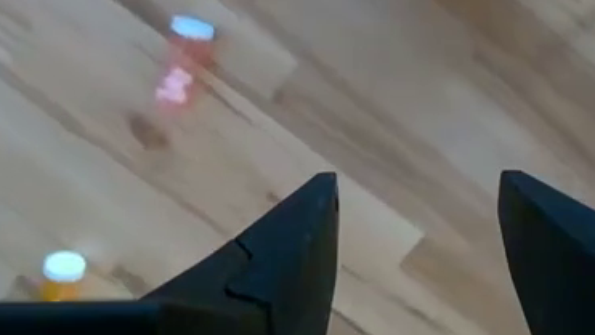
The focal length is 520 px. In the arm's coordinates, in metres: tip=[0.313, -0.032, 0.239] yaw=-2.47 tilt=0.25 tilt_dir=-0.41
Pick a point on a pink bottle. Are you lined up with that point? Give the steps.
Pink bottle: pixel (182, 63)
Spot straight below the gripper: (437, 80)
Error right in the image ≈ -0.176 m
Error up in the image ≈ 0.011 m
Image right, in the arm's axes = (cos(yaw), sin(yaw)) = (cos(-2.47), sin(-2.47)) = (-0.783, -0.622)
Image up, in the arm's axes = (-sin(yaw), cos(yaw)) = (0.622, -0.783)
Move = error right · image right + error up · image up = -0.176 · (-0.783, -0.622) + 0.011 · (0.622, -0.783) = (0.145, 0.101) m
Target = tip + move = (0.313, -0.032) + (0.145, 0.101) = (0.458, 0.069) m
Distance to move = √(0.145² + 0.101²) = 0.177 m
Lined up (within 0.02 m)? 0.177 ≥ 0.02, so no
